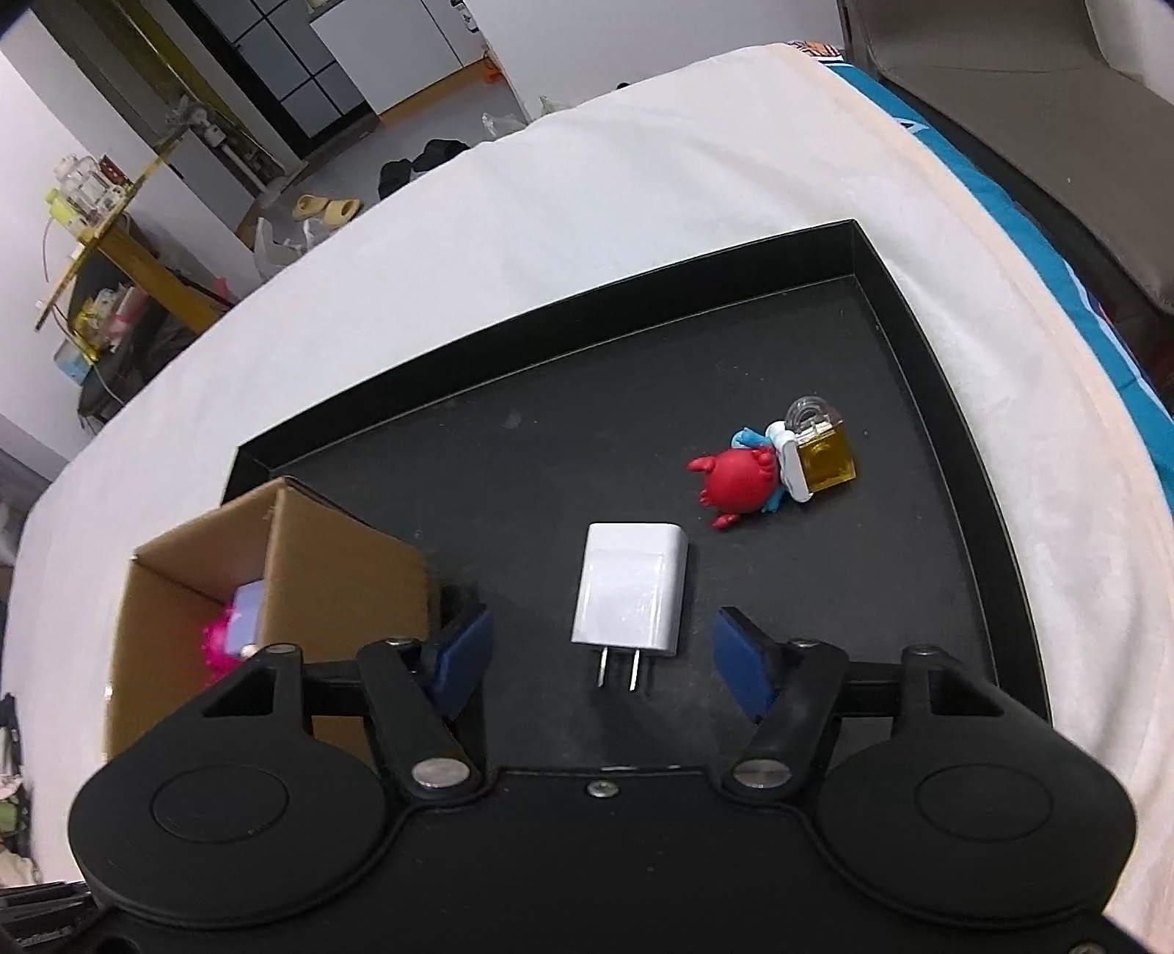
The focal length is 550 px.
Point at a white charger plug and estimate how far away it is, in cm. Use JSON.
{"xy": [635, 595], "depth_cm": 18.6}
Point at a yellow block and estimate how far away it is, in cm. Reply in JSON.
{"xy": [825, 459], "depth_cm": 18.2}
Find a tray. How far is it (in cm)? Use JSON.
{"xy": [917, 353], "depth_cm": 18.2}
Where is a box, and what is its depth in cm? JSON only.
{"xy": [322, 588], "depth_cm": 15.4}
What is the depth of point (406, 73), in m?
1.790
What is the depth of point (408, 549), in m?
0.195
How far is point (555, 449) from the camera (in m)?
0.250
